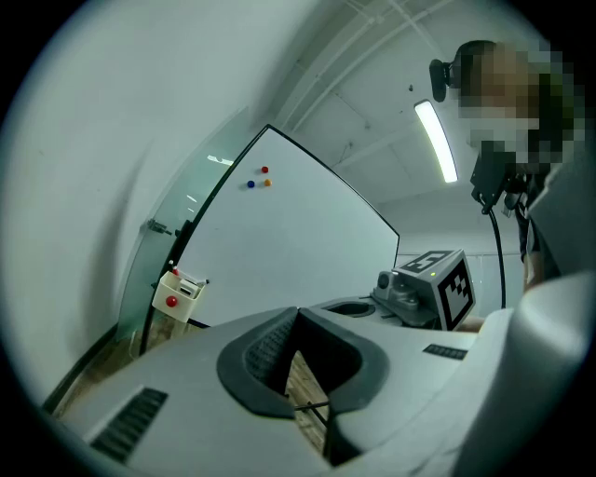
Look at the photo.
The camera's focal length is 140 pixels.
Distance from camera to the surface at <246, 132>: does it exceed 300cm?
no

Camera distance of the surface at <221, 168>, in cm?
115.5cm

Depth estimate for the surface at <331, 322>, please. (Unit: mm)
78mm

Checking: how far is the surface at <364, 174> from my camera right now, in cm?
277.9cm

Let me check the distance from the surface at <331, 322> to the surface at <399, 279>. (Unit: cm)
10.5cm

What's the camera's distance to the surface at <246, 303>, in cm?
46.3cm

